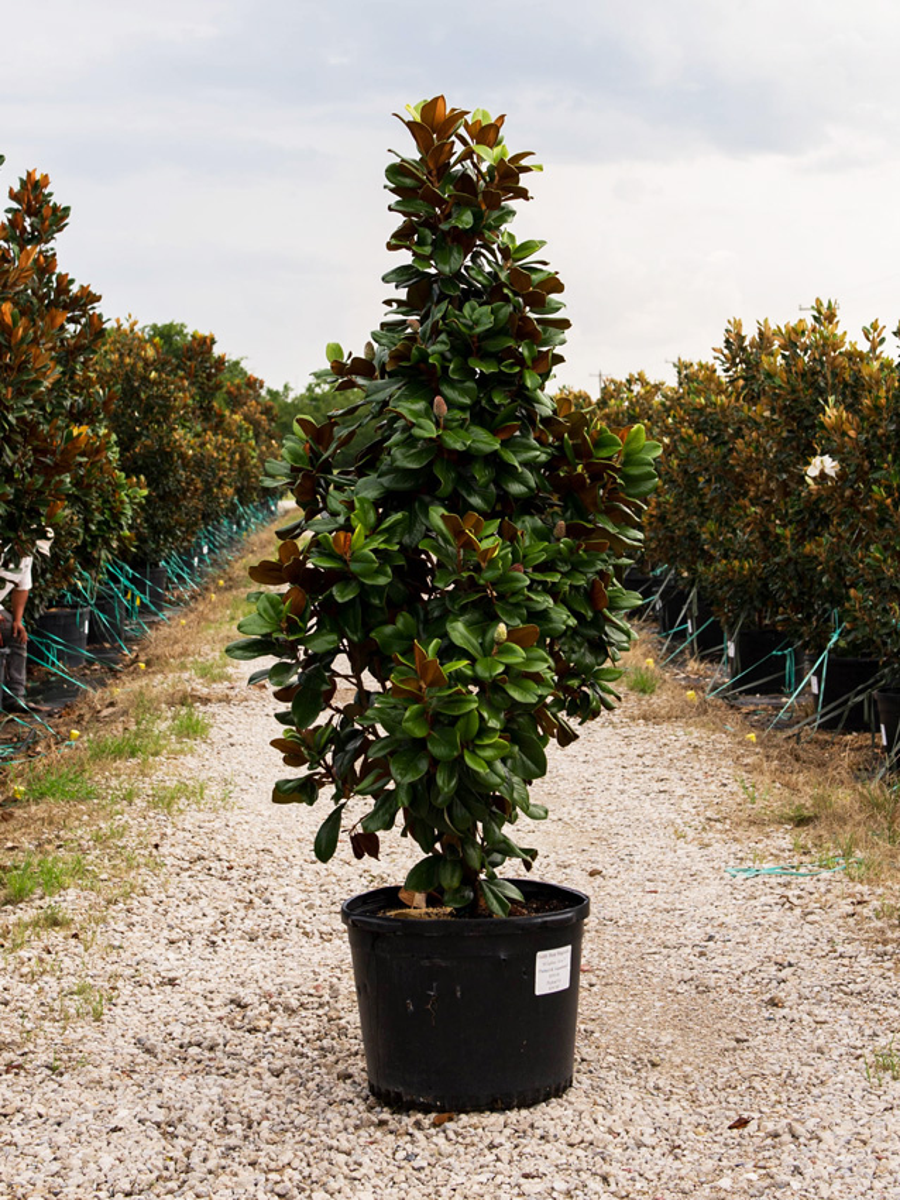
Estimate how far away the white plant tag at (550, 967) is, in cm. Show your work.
Opposite edges: (553, 948), (552, 993)
Physical size ≈ 11.3 cm
Size in pixels = sqrt((553 - 552)^2 + (993 - 948)^2) = 45 px
Focal length ≈ 1200 px
Depth = focal length * physical size / size in pixels = 1200 * 11.3 / 45 = 301.3 cm
